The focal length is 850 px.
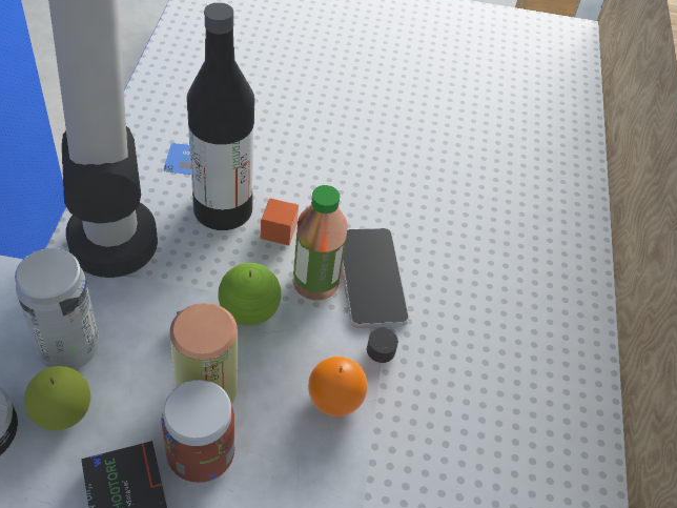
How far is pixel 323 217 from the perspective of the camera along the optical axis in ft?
3.00

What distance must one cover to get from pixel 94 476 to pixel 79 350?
0.462 feet

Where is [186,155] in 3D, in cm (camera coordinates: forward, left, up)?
(114.1, 20.6, 13.4)

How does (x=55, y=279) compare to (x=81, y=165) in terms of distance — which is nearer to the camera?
(x=55, y=279)

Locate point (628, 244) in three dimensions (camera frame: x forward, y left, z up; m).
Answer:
(1.043, -0.353, 0.012)

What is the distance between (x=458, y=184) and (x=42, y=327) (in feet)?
1.90

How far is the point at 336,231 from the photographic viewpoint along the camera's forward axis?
36.55 inches

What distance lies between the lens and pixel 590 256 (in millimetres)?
1094

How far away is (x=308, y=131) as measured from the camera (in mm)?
1191

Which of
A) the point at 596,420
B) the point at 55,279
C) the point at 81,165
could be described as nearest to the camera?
the point at 55,279

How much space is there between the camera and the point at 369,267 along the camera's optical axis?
40.90 inches

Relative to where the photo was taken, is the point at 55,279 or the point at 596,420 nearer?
the point at 55,279

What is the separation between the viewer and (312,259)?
3.124 feet

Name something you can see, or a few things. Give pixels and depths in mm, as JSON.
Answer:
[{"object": "cap", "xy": [382, 345], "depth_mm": 955}, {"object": "box", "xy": [124, 493], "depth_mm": 816}, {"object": "can", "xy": [205, 346], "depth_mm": 815}]

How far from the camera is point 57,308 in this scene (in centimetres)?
82.8

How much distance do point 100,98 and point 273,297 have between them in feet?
0.94

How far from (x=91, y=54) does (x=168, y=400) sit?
13.06 inches

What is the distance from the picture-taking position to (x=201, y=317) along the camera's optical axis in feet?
2.74
